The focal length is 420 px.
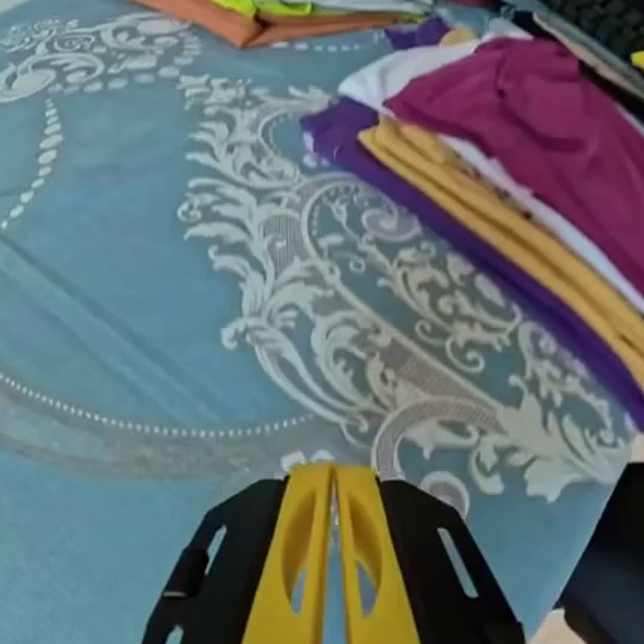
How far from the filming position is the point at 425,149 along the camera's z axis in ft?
1.12

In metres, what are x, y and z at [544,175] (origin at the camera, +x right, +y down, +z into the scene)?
(0.168, -0.128, 0.310)

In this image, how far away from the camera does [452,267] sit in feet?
1.04

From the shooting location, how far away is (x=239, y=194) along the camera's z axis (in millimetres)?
316

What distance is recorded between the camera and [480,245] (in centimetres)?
31.9

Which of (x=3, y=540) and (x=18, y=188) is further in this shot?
(x=18, y=188)

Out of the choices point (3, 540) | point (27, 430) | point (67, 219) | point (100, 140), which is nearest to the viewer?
point (3, 540)

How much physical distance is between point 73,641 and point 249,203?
30.0 centimetres

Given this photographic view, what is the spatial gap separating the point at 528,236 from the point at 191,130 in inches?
11.08

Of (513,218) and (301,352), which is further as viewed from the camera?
(513,218)

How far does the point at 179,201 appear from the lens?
0.998ft

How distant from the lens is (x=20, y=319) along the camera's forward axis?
23.7 cm

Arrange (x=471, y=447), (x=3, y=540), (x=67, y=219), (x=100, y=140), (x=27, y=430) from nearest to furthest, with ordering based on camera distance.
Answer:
(x=3, y=540) < (x=27, y=430) < (x=471, y=447) < (x=67, y=219) < (x=100, y=140)

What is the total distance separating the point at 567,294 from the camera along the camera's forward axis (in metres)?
0.30

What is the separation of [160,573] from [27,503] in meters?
0.09

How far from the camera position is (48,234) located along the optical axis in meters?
0.28

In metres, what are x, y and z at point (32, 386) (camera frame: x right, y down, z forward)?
(-0.170, 0.024, 0.215)

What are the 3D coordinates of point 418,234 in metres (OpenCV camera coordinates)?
(0.072, -0.070, 0.329)

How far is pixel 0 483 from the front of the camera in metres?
0.18

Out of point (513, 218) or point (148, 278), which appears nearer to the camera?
point (148, 278)

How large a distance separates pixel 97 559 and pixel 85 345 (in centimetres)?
12.6

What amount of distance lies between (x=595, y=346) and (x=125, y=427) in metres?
0.33

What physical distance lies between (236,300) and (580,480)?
10.23 inches
